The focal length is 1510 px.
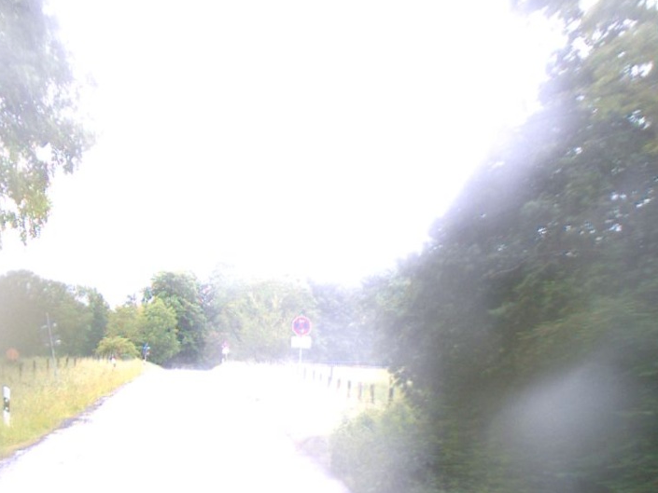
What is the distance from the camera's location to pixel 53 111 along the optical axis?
1865 centimetres

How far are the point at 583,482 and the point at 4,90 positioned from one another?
8.80m

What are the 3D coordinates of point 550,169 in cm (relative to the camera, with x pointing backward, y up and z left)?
(-1385, 66, -198)

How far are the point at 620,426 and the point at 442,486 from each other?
417 centimetres

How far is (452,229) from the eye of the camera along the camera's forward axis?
46.3 ft

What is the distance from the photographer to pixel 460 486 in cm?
1482

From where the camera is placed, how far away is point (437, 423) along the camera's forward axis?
16.7 m

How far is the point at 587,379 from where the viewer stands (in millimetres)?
11842

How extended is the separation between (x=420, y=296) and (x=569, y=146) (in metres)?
1.88

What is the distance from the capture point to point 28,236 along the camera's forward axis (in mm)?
21694

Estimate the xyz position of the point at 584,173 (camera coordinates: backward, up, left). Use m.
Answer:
(-13.60, 0.61, -2.25)

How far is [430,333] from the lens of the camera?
46.1 feet

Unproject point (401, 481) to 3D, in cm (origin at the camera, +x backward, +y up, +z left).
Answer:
(-1558, -232, -75)

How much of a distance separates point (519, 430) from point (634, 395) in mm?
1070

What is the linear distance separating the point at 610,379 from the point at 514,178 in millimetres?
3986

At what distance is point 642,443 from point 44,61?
9369 mm

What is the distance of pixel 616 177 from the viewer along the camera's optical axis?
44.6ft

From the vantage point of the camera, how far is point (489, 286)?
14.9 meters
